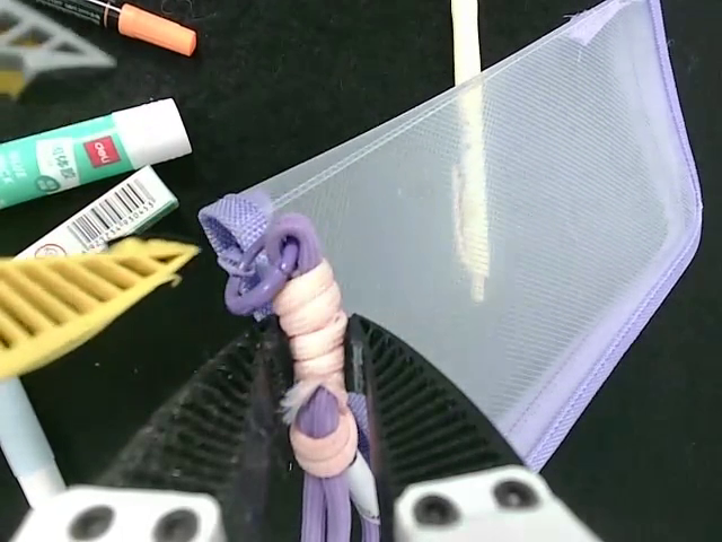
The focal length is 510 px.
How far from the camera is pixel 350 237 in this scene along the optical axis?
20.7 centimetres

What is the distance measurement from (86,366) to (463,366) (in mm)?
146

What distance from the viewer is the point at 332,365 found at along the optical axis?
0.375 ft

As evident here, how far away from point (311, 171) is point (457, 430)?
13.9 cm

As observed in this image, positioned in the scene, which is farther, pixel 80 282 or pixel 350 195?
pixel 350 195

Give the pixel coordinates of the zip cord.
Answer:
(318, 419)

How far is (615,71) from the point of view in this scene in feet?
0.810

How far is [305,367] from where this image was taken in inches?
4.49

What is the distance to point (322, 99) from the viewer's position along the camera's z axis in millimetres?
209

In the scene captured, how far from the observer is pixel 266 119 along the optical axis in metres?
0.204

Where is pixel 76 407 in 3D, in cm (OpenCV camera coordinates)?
(-9.7, 4.9, 17.9)

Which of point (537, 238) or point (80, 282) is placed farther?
point (537, 238)

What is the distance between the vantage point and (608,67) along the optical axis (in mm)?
246

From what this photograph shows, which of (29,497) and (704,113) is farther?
(704,113)

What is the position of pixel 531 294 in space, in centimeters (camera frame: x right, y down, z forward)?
(7.9, 1.3, 22.8)

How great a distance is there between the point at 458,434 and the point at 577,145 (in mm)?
193

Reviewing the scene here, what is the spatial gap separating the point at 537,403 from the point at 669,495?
83mm

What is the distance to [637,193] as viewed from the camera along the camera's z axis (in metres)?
0.246
